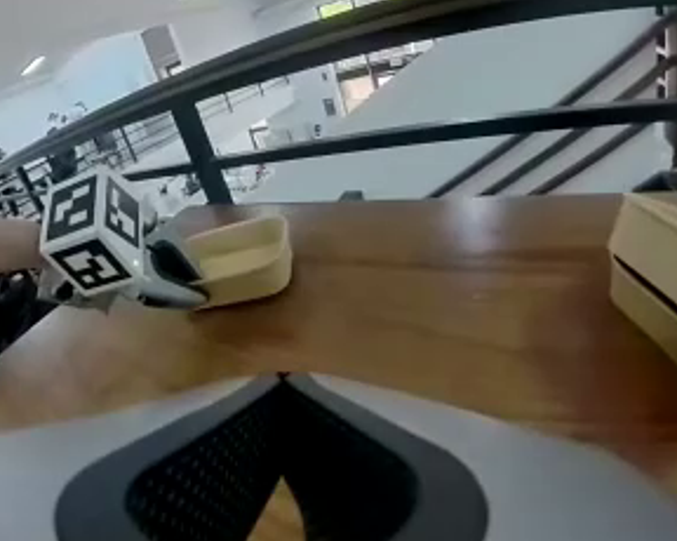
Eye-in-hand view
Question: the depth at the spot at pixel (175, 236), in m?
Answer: 0.387 meters.

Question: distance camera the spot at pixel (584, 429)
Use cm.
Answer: Around 23.4 centimeters.

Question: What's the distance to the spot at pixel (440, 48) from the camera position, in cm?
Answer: Looks like 180.2 centimeters.

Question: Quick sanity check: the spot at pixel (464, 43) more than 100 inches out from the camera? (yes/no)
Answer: No

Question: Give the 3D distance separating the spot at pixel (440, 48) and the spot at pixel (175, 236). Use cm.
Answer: My estimate is 204.8 centimeters.

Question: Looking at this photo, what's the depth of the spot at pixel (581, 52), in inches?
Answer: I'd estimate 59.0 inches.

